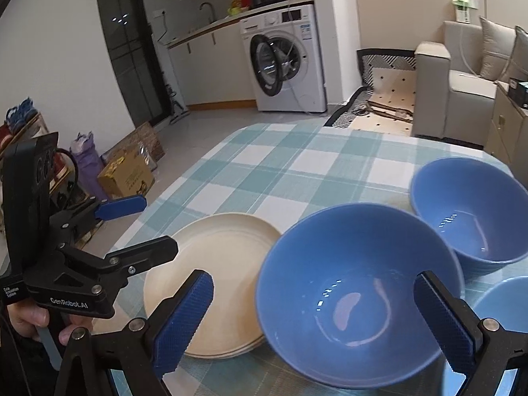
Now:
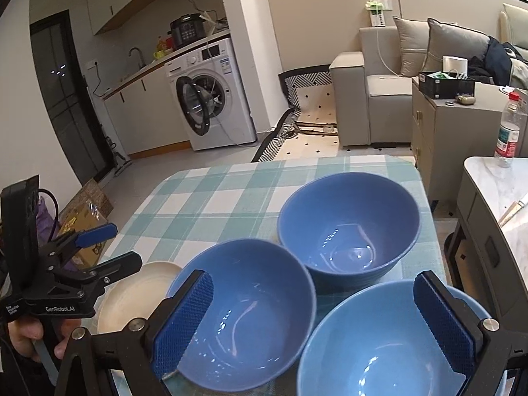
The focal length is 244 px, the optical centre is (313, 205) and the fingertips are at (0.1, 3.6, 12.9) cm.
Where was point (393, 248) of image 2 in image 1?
[509, 247]
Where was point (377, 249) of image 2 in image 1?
[489, 244]
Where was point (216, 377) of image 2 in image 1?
[312, 362]
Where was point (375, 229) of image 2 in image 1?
[489, 224]
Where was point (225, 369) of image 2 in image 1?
[329, 357]
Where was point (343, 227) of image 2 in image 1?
[460, 214]
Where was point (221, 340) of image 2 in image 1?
[321, 320]
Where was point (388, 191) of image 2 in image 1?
[508, 188]
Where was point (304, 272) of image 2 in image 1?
[448, 250]
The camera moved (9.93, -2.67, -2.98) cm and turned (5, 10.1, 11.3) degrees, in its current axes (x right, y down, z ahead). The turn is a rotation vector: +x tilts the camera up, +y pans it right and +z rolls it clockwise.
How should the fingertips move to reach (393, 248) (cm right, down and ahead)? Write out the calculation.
In image 1: (509, 247)
Lens distortion: too large to triangulate
Depth ~ 28.7 cm
Right of the camera ~ 9.9 cm
Down from the camera ~ 5.4 cm
Offset = (right, down, depth) - fingertips = (9.9, 5.4, 28.7) - (0.1, 3.6, 12.9) = (9.8, 1.8, 15.8) cm
Would the fingertips close on that exact spot? no
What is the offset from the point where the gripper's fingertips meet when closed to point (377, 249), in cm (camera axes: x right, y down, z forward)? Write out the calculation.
In image 1: (489, 244)
Lens distortion: too large to triangulate
Depth ~ 31.6 cm
Right of the camera ~ 8.5 cm
Down from the camera ~ 5.9 cm
Offset = (right, down, depth) - fingertips = (8.5, 5.9, 31.6) - (0.1, 3.6, 12.9) = (8.4, 2.3, 18.7) cm
Would the fingertips close on that exact spot? no
